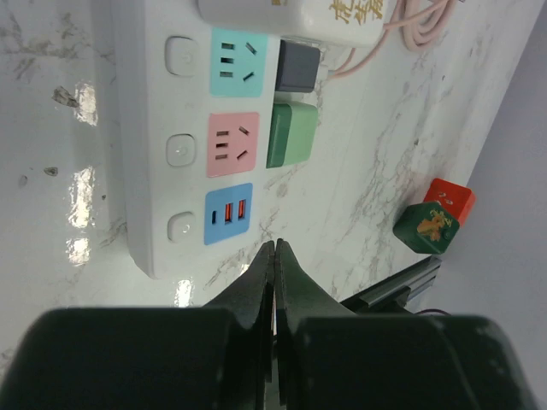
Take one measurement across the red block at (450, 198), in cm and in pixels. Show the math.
Physical span ≈ 7.0 cm
Endpoints: (430, 187), (470, 209)
Span in the image = sqrt((470 - 430)^2 + (209 - 187)^2) = 46 px
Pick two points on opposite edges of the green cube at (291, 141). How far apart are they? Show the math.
Physical span ≈ 4.0 cm
Endpoints: (289, 164), (296, 102)
Span in the image = sqrt((296 - 289)^2 + (164 - 102)^2) = 62 px
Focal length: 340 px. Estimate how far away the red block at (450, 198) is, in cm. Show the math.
Distance = focal length * physical span / span in the image = 340 * 7.0 / 46 = 51.7 cm
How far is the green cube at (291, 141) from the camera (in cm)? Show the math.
Distance = focal length * physical span / span in the image = 340 * 4.0 / 62 = 21.9 cm
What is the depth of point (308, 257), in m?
0.35
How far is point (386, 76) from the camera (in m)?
0.32
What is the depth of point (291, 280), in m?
0.10
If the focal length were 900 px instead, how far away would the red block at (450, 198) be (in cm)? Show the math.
Distance = focal length * physical span / span in the image = 900 * 7.0 / 46 = 137.0 cm
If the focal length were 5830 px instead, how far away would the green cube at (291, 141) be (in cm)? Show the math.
Distance = focal length * physical span / span in the image = 5830 * 4.0 / 62 = 376.1 cm
